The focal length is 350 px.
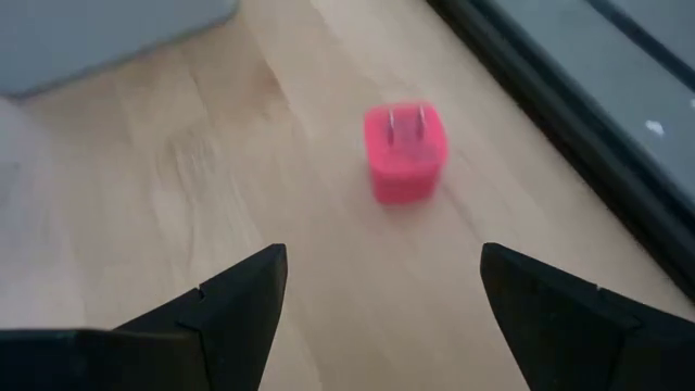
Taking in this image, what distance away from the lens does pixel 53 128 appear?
22.2cm

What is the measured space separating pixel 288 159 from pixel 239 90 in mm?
62

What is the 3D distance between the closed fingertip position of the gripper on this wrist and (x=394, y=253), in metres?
0.065

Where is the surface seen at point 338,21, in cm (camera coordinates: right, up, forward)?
(-0.7, 12.0, 23.6)

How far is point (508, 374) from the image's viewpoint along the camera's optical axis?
0.483 ft

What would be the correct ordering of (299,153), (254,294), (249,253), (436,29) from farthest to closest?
(436,29) → (299,153) → (249,253) → (254,294)

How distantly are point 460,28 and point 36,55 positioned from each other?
25.9 cm

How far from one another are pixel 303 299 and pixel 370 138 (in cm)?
8.2

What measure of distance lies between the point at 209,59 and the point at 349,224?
15.2cm

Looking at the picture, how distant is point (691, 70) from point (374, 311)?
226 millimetres

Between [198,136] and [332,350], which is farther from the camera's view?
[198,136]

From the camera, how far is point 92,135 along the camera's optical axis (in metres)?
0.217

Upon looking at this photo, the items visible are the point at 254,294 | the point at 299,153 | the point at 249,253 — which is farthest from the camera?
the point at 299,153

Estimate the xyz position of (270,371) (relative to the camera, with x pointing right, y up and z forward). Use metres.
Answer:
(-0.035, -0.079, 0.156)

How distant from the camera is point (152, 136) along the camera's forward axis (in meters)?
0.213

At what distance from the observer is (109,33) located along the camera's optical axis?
214 mm

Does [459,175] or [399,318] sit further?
[459,175]

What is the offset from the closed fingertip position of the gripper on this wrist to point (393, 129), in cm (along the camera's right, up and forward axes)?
(1.0, 4.9, 4.7)

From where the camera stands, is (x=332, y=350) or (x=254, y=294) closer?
(x=254, y=294)

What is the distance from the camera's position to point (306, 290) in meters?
0.169

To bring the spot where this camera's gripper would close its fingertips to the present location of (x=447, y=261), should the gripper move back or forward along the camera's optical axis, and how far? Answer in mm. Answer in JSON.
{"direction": "forward", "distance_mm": 59}

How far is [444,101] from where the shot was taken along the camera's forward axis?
0.668ft

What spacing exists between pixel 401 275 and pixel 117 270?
147 millimetres

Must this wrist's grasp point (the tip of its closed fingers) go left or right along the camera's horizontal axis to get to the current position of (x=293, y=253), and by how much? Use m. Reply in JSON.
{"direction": "left", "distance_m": 0.038}

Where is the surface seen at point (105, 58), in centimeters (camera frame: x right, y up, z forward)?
(-16.0, 9.2, 22.8)

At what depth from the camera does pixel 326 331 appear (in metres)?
0.161

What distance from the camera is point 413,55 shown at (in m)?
0.219
